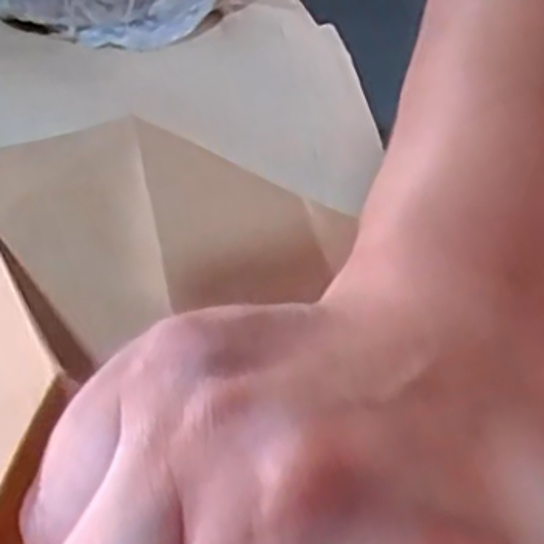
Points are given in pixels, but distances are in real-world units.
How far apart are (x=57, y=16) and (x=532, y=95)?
0.262 meters

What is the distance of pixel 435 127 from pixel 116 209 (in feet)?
0.348

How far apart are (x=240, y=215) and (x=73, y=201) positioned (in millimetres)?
53

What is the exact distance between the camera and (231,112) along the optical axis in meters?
0.386

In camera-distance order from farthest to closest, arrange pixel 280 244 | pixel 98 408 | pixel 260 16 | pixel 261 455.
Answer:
pixel 260 16 → pixel 280 244 → pixel 98 408 → pixel 261 455

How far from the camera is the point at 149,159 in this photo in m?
0.296

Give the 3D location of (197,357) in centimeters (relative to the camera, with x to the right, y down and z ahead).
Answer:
(-1.2, 1.4, 14.3)

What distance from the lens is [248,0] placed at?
0.457 metres

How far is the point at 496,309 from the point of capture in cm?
17.3

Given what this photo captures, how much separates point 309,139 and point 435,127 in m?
0.160

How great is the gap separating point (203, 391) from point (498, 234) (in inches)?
3.15

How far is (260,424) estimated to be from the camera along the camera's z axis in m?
0.130

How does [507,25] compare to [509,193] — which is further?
[507,25]

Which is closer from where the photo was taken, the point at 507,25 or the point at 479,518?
the point at 479,518

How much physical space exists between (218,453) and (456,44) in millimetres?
157

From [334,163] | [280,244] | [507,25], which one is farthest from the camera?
[334,163]

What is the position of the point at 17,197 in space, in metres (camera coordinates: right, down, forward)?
(-0.082, -0.024, 0.288)

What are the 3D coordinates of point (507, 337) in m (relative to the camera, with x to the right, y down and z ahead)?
(0.043, 0.012, 0.168)

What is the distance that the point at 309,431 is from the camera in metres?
0.129

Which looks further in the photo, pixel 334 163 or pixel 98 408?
pixel 334 163

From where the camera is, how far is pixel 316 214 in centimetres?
28.5

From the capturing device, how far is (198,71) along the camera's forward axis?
1.317 feet

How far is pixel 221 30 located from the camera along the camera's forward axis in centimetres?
42.9
